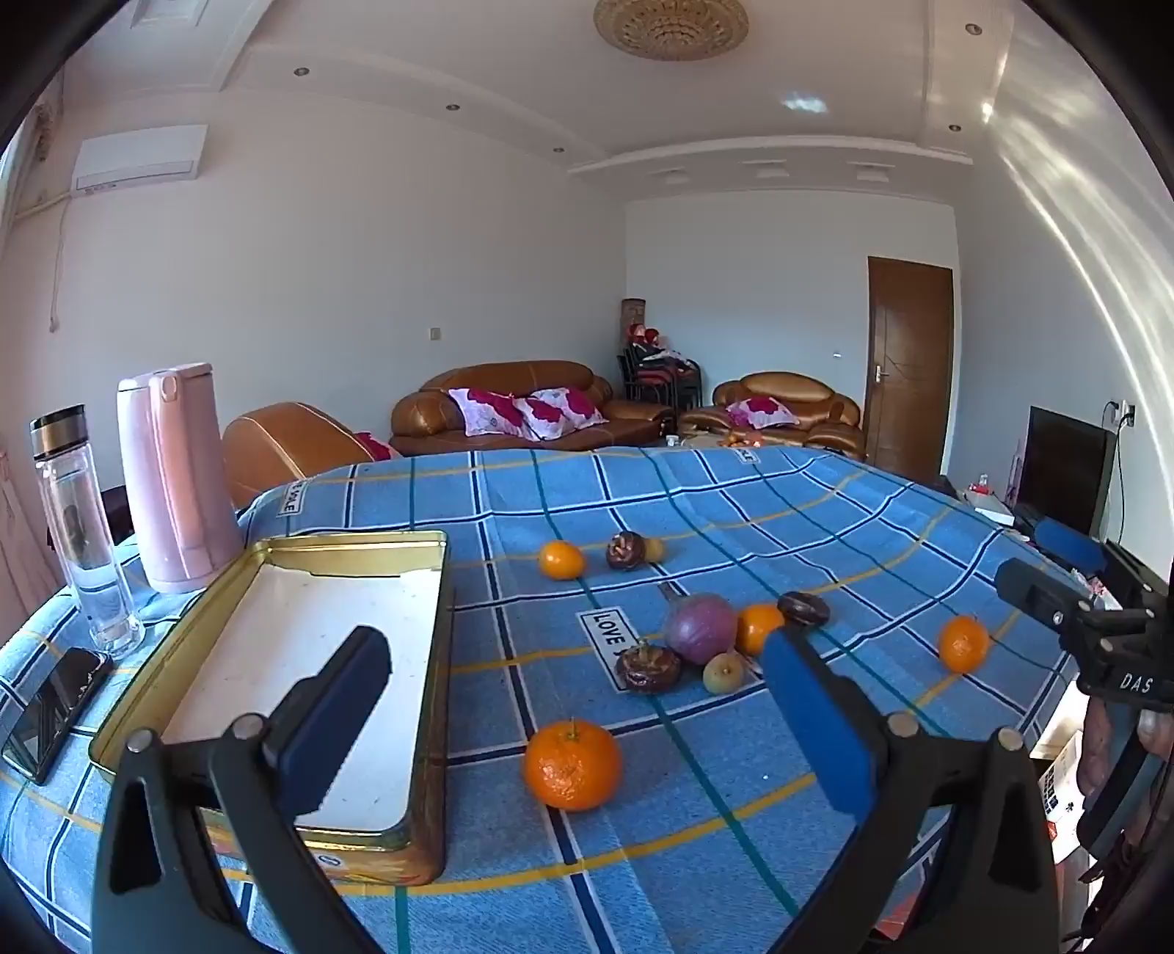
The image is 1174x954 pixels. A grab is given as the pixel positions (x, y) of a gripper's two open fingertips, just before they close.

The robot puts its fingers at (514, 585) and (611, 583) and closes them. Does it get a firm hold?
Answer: No

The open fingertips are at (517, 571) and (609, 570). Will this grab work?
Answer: Yes

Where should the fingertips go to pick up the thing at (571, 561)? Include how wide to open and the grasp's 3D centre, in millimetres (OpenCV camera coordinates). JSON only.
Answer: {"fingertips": [[525, 566], [601, 567]], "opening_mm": 69, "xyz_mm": [-10, 60, 409]}

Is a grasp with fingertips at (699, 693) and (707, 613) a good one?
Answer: Yes

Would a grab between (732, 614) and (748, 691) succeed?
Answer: No

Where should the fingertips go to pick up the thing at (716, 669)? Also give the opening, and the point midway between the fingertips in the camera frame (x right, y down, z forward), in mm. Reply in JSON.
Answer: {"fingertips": [[653, 636], [743, 641]], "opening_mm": 63, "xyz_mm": [85, 93, 289]}

